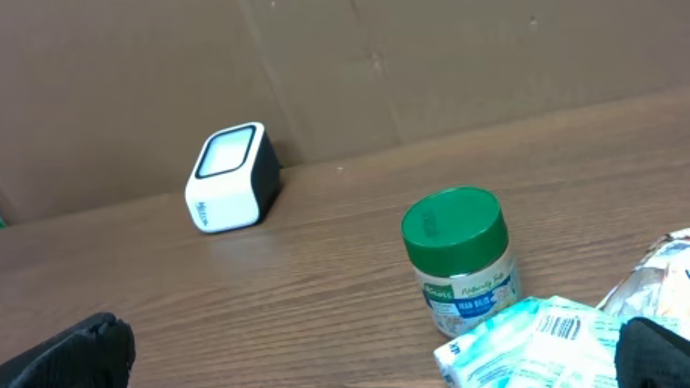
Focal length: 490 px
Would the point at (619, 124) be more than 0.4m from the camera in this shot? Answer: Yes.
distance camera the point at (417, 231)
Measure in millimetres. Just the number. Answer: 305
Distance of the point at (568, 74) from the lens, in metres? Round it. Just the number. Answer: 0.53
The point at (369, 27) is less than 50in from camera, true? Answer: Yes.
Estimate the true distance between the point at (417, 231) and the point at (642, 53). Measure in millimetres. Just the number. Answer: 377
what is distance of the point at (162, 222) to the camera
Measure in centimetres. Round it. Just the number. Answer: 70
